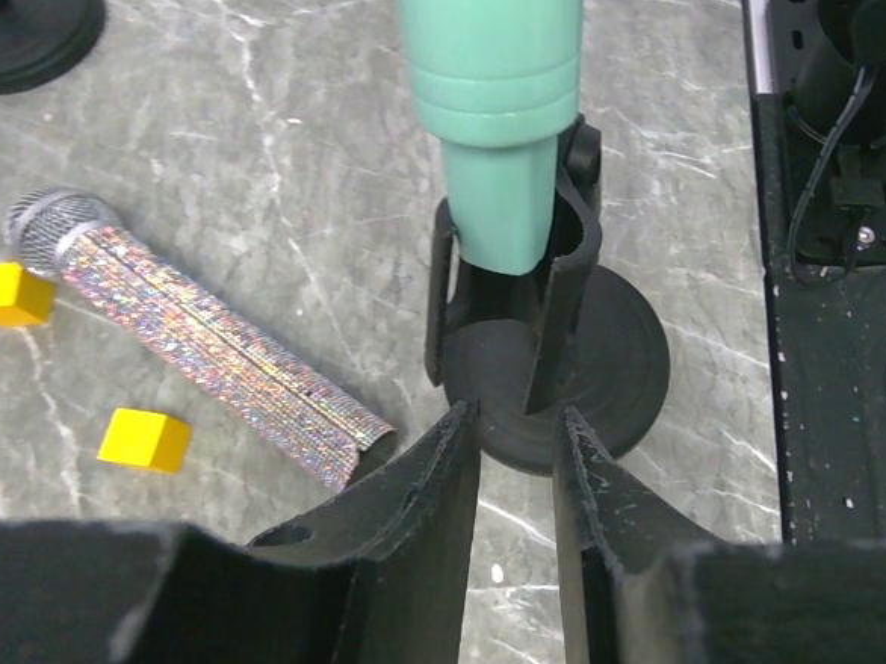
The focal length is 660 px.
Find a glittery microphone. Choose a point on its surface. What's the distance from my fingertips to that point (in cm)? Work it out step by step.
Where the fingertips would meet: at (515, 418), depth ≈ 14.9 cm
Glittery microphone: at (70, 242), depth ≈ 31.7 cm
Ahead = object depth - fingertip depth = 31.7 - 14.9 = 16.8 cm
Right of the fingertips ≈ -22.6 cm
Down from the fingertips ≈ -6.6 cm
Straight-line distance = sqrt(ahead^2 + right^2 + down^2) = sqrt(16.8^2 + (-22.6)^2 + (-6.6)^2) = 28.9 cm
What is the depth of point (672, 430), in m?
0.33
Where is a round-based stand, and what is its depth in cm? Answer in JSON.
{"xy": [8, 27], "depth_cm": 40.4}
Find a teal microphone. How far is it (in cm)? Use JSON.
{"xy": [489, 23], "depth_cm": 10.4}
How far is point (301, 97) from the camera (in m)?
0.40
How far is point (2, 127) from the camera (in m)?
0.40
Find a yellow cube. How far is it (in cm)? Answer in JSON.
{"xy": [8, 295], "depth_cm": 32.6}
